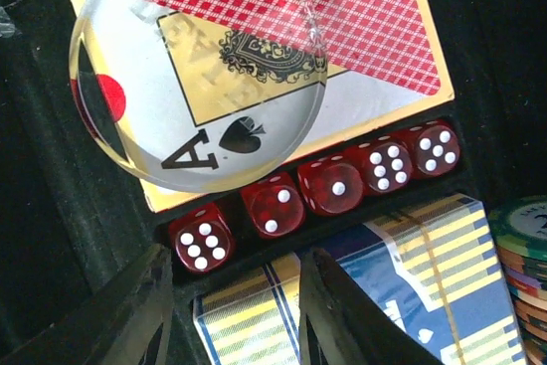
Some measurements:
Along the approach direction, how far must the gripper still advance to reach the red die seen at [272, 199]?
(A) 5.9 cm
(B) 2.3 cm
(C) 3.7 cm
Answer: B
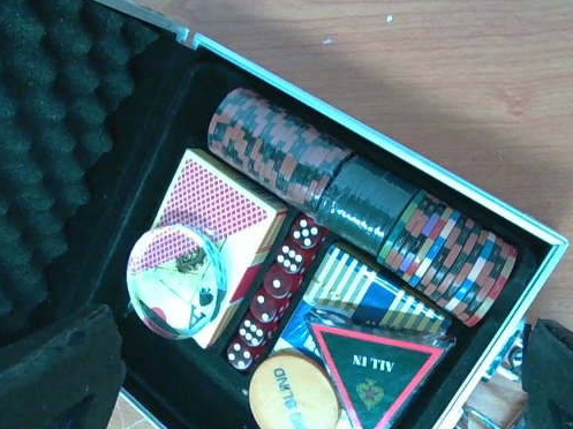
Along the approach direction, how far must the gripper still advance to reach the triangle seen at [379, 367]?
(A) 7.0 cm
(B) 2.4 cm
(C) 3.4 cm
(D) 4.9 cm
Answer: A
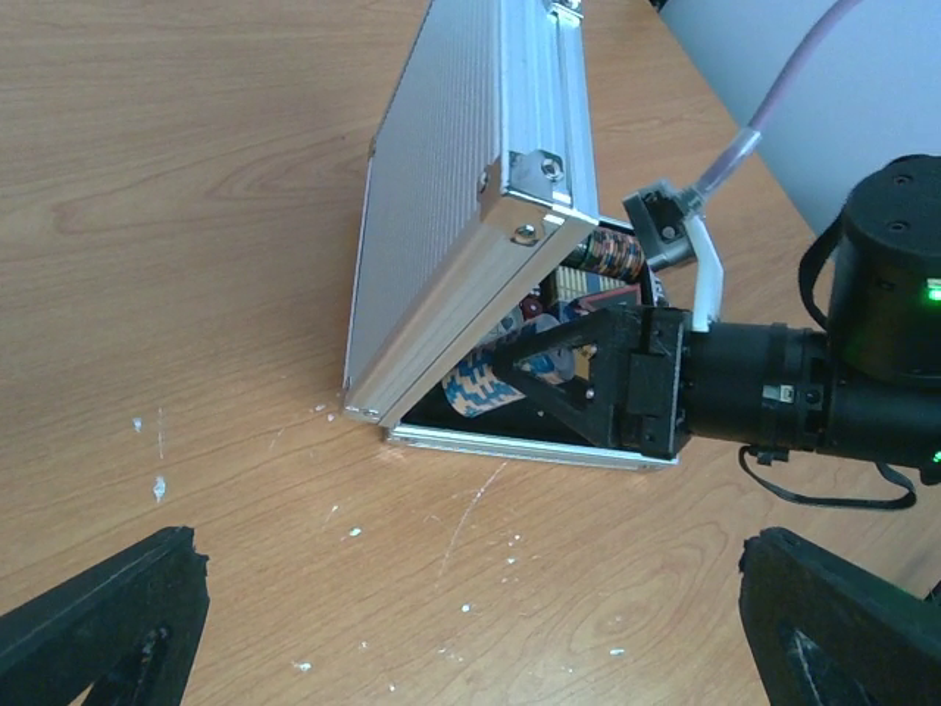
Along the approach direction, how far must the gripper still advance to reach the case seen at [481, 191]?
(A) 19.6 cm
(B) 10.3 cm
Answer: B
